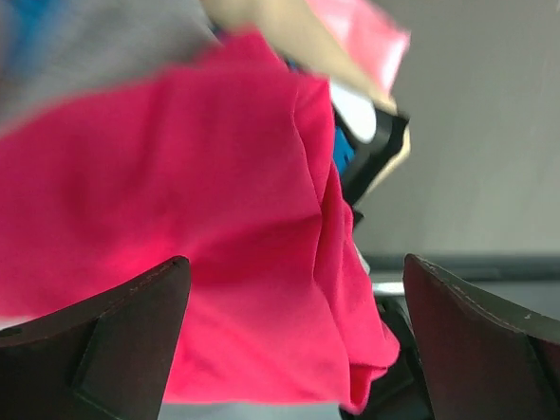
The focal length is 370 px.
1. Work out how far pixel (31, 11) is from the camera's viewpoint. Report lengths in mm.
157
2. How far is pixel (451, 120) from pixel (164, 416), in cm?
44.3
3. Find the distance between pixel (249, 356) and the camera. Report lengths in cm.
18.1
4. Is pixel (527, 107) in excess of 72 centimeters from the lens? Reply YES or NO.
NO
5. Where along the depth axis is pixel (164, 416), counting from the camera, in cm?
43.4
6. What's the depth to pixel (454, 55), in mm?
274
